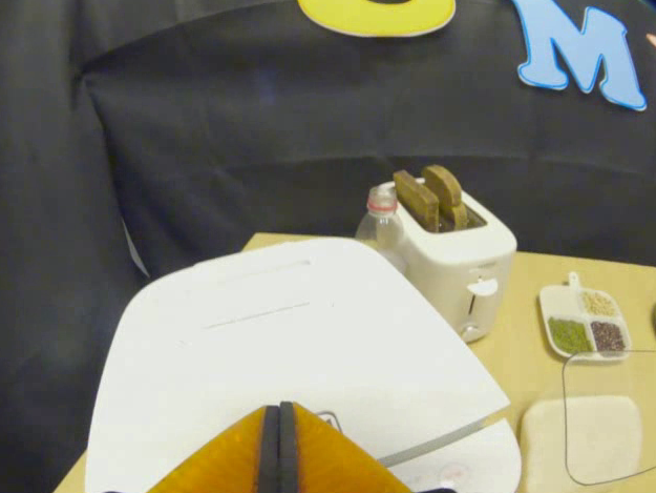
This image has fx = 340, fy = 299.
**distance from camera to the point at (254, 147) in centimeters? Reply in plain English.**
70.4 centimeters or so.

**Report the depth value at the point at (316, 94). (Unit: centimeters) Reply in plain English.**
Maybe 61.7 centimeters.

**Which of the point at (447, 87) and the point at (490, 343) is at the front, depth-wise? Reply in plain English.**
That's the point at (490, 343).

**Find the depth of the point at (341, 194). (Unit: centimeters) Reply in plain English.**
It's about 74.4 centimeters away.

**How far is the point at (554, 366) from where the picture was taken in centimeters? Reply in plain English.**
Estimated at 37.7 centimeters.

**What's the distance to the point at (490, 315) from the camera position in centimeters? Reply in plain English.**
It's about 42.4 centimeters away.

